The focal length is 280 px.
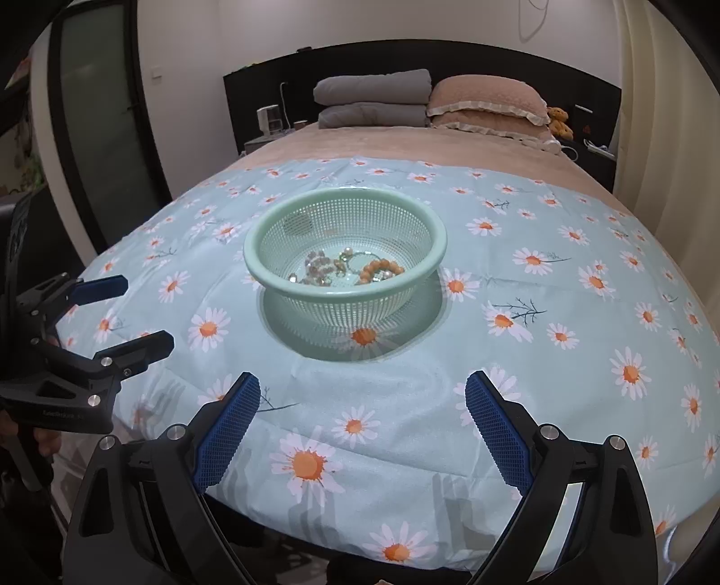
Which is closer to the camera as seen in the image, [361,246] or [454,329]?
[454,329]

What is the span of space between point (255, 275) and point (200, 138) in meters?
2.185

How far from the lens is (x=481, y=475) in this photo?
0.546 feet

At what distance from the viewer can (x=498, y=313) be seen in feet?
0.896

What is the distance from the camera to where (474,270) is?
0.326 metres

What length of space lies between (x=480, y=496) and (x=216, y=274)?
0.399 m

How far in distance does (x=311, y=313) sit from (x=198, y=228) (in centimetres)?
40.0

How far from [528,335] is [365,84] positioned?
1462 mm

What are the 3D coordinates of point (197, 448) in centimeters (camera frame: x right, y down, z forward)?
(-4.7, 4.3, 6.2)

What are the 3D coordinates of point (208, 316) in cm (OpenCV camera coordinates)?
(-18.3, 2.0, 30.1)

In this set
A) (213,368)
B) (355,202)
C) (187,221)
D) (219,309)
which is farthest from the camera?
(187,221)

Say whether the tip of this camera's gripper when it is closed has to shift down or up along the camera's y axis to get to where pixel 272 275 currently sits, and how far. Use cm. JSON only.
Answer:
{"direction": "up", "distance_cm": 5.7}

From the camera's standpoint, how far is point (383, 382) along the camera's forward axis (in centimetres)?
23.0

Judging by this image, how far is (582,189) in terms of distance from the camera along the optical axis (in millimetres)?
564

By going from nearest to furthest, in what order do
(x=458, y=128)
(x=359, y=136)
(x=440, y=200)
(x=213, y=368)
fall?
(x=213, y=368) → (x=440, y=200) → (x=359, y=136) → (x=458, y=128)

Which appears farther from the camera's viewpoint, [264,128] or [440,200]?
[264,128]

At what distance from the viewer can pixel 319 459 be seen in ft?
0.630

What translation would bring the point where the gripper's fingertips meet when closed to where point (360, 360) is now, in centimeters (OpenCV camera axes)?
(0.1, 1.8, 11.8)

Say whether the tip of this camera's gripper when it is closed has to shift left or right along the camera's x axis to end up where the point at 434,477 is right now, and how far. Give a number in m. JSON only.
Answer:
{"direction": "right", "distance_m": 0.057}

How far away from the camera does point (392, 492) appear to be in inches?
6.67

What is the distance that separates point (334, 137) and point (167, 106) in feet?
4.574

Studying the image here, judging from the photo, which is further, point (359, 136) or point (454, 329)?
point (359, 136)

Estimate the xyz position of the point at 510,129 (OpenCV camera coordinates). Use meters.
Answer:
(0.777, -0.874, 1.063)

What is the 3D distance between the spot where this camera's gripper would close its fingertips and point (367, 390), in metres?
0.106

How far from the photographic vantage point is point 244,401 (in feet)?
0.317

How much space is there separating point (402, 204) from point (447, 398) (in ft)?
0.761

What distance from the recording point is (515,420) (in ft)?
0.247
